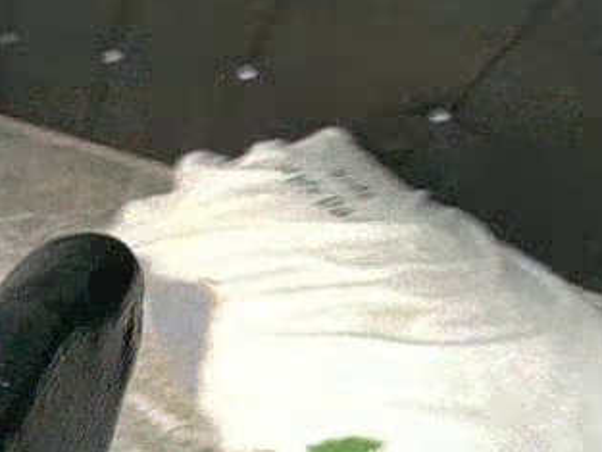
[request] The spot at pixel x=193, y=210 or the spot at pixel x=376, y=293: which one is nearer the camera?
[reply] The spot at pixel x=376, y=293
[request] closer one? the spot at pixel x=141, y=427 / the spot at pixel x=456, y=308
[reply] The spot at pixel x=456, y=308
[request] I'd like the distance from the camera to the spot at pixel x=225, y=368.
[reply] About 57.7 centimetres
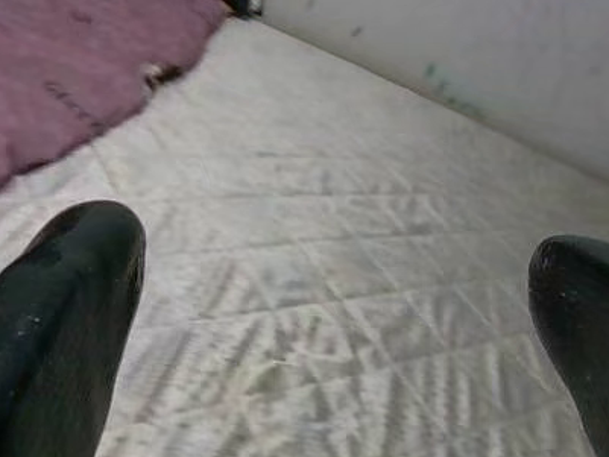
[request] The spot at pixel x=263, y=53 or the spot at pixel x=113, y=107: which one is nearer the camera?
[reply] The spot at pixel x=113, y=107
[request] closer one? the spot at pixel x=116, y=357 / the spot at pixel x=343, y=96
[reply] The spot at pixel x=116, y=357
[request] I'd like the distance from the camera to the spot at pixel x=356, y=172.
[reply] About 95.5 centimetres
